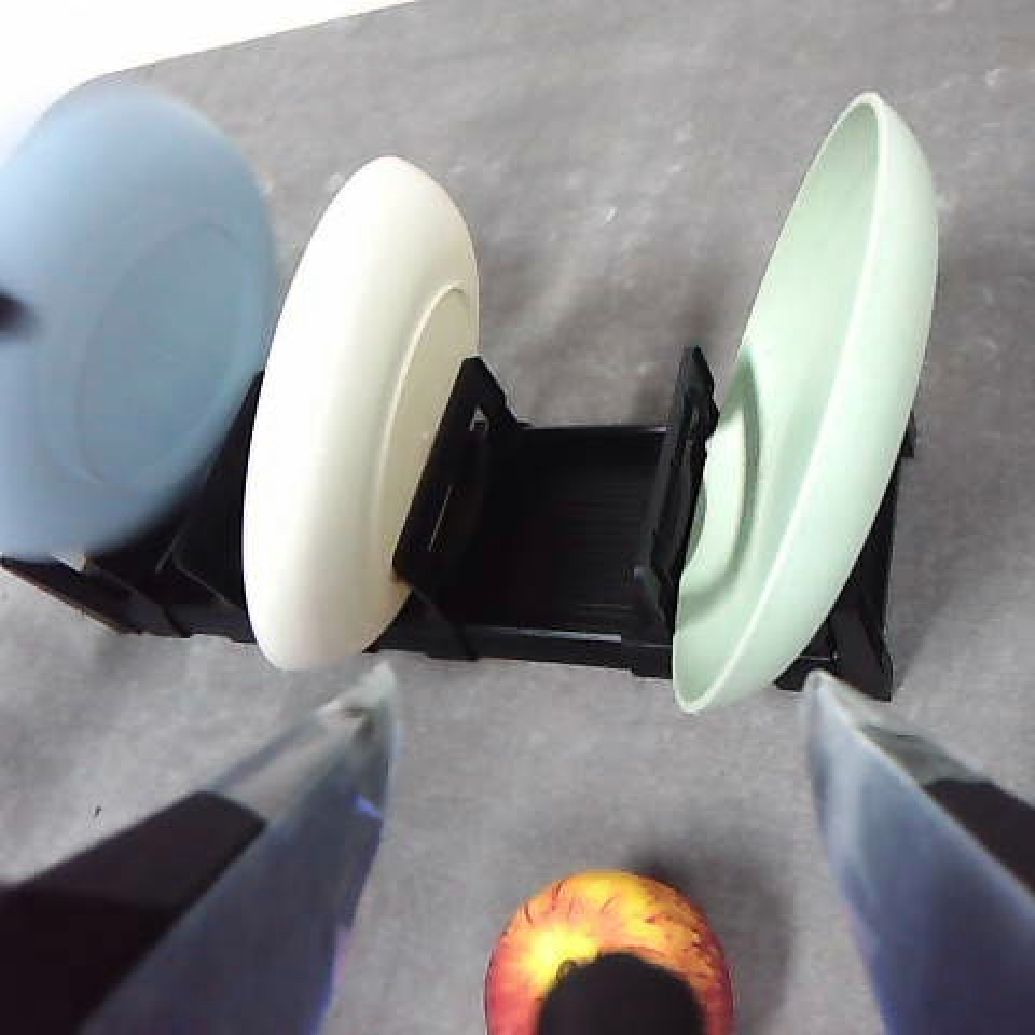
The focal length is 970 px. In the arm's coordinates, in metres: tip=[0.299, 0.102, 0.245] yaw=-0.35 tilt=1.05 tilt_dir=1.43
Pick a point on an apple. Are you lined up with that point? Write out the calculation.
Apple: pixel (602, 915)
Spot straight below the gripper: (838, 1016)
Error right in the image ≈ -0.058 m
Error up in the image ≈ 0.019 m
Image right, in the arm's axes = (cos(yaw), sin(yaw)) = (cos(-0.35), sin(-0.35)) = (0.939, -0.343)
Image up, in the arm's axes = (-sin(yaw), cos(yaw)) = (0.343, 0.939)
Move = error right * image right + error up * image up = -0.058 * (0.939, -0.343) + 0.019 * (0.343, 0.939) = (-0.048, 0.038) m
Goal = tip + move = (0.299, 0.102) + (-0.048, 0.038) = (0.251, 0.140) m
Length of the move = sqrt((-0.048)^2 + 0.038^2) = 0.061 m
Lined up (within 0.02 m)? 0.061 >= 0.02, so no
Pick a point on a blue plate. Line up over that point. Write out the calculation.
Blue plate: pixel (57, 430)
Spot straight below the gripper: (838, 1016)
Error right in the image ≈ -0.230 m
Error up in the image ≈ 0.173 m
Image right, in the arm's axes = (cos(yaw), sin(yaw)) = (cos(-0.35), sin(-0.35)) = (0.939, -0.343)
Image up, in the arm's axes = (-sin(yaw), cos(yaw)) = (0.343, 0.939)
Move = error right * image right + error up * image up = -0.230 * (0.939, -0.343) + 0.173 * (0.343, 0.939) = (-0.157, 0.241) m
Goal = tip + move = (0.299, 0.102) + (-0.157, 0.241) = (0.142, 0.343) m
Length of the move = sqrt((-0.157)^2 + 0.241^2) = 0.288 m
Lined up before the move (within 0.02 m)? 0.288 >= 0.02, so no
